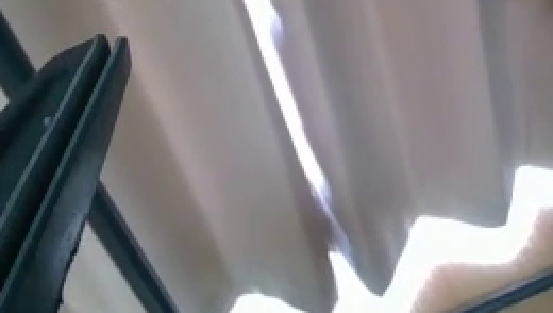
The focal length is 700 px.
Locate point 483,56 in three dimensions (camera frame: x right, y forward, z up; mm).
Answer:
(210, 691, 102)

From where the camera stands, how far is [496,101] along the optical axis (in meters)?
0.757

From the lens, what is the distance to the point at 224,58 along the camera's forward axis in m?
0.633

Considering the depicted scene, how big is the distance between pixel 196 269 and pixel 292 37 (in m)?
0.368

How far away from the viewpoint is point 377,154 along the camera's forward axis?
0.792 m

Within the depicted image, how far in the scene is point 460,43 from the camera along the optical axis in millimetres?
684

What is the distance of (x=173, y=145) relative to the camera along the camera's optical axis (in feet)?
2.469

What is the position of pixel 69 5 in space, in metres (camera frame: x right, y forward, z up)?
(-0.183, 0.606, 0.133)

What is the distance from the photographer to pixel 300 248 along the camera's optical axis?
2.736ft

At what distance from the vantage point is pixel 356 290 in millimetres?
909

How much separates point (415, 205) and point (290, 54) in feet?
1.144

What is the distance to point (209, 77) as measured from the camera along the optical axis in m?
0.658

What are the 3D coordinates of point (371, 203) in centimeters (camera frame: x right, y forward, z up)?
(11.0, 82.3, -5.5)

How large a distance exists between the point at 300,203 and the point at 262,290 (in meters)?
0.208

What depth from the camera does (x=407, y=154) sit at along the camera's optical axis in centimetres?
83.1
